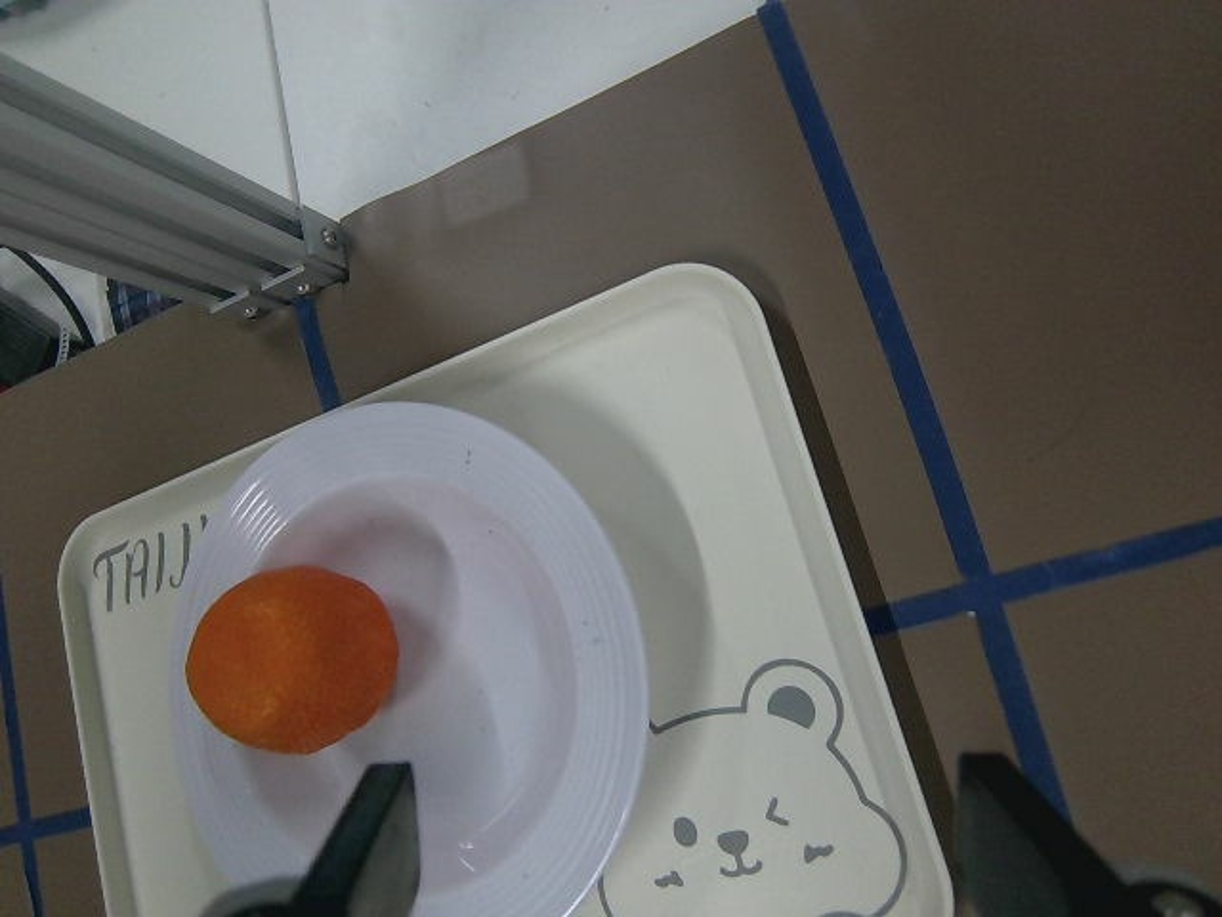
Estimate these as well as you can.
Question: How wide does the hand have to open to take the orange at [294, 650]?
a. 24.1 centimeters
b. 13.6 centimeters
c. 7.7 centimeters
d. 4.3 centimeters
Answer: c

Question: How far is the orange at [294, 650] located from the tray at [778, 807]?
a. 51.1 centimeters
b. 10.8 centimeters
c. 30.5 centimeters
d. 18.2 centimeters
Answer: d

Question: Checking: how far is the orange at [294, 650] from my camera right now?
a. 31.9 centimeters
b. 14.7 centimeters
Answer: a

